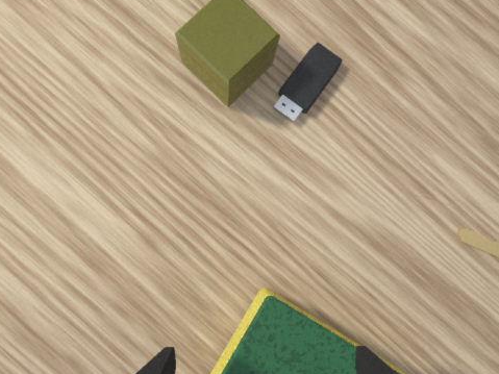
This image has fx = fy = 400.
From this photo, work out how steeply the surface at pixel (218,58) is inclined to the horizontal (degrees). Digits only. 0
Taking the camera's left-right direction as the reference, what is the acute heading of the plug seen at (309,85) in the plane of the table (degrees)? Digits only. 54
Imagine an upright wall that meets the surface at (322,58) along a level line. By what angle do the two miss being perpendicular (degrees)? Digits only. 1
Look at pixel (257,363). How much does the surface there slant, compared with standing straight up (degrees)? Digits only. 90
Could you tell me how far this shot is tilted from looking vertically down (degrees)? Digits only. 8
